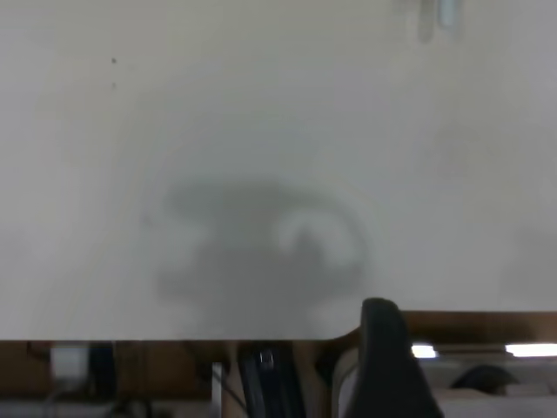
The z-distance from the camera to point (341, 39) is 45.8 cm.
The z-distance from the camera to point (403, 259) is 45.6 cm.
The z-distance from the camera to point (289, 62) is 45.7 cm.
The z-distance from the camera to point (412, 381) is 9.0 cm.
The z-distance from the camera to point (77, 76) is 45.6 cm.
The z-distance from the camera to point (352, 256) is 45.6 cm.
